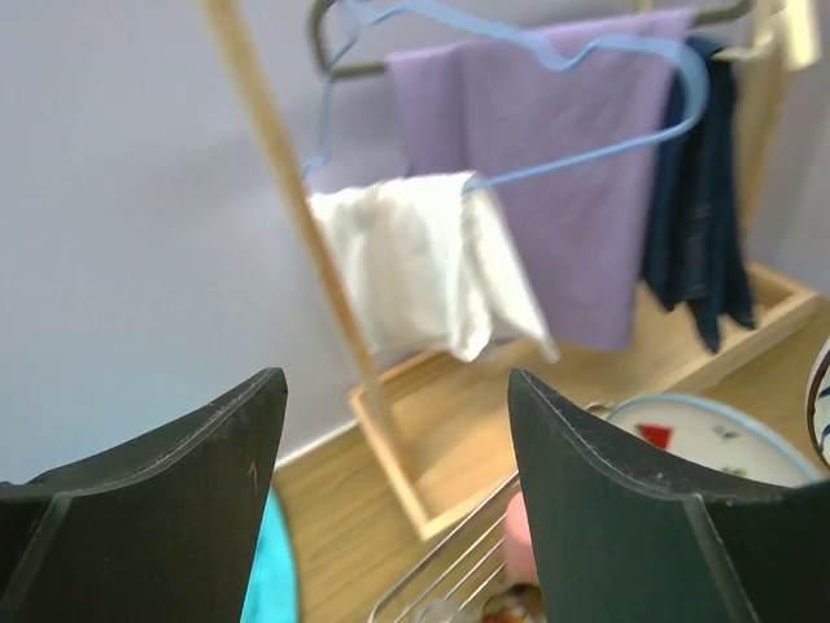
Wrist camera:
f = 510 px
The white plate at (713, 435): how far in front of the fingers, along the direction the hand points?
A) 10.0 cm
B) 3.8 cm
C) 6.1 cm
A) 10.0 cm

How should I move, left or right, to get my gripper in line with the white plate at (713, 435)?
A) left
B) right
B) right

